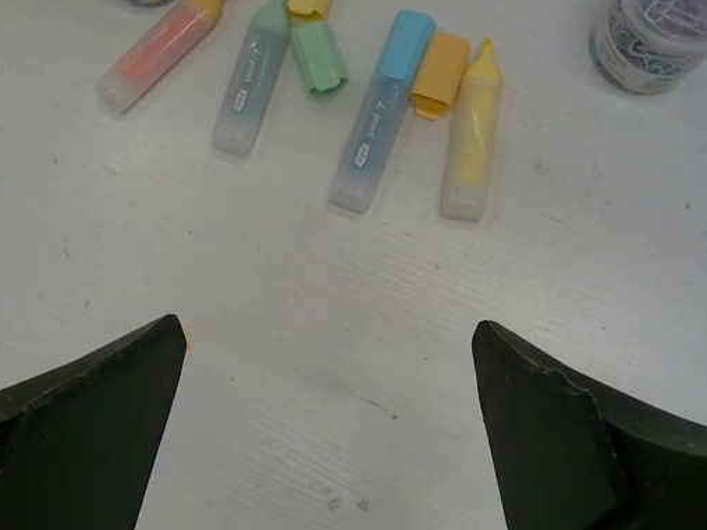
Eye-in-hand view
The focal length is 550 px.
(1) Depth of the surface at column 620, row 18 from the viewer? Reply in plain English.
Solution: It's about 27.3 centimeters away.
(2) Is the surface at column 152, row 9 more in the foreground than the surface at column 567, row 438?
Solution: Nope.
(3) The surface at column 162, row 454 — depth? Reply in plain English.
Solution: Maybe 29.3 centimeters.
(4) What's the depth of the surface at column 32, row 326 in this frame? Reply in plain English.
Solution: 30.9 centimeters or so.
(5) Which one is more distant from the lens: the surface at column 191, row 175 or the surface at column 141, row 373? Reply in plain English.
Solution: It would be the surface at column 191, row 175.
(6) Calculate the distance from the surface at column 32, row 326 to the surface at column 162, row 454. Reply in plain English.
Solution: approx 10.6 centimeters
